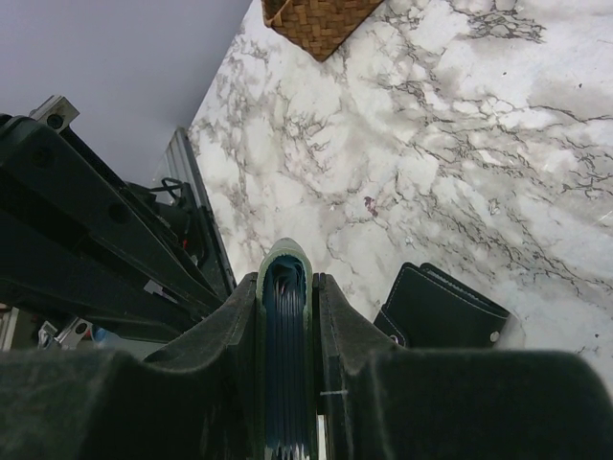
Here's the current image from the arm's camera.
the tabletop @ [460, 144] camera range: 28.1 cm
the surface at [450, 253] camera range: 26.8 cm
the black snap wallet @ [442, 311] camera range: 23.8 cm
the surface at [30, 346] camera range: 216.2 cm
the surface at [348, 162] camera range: 37.3 cm
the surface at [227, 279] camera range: 52.3 cm
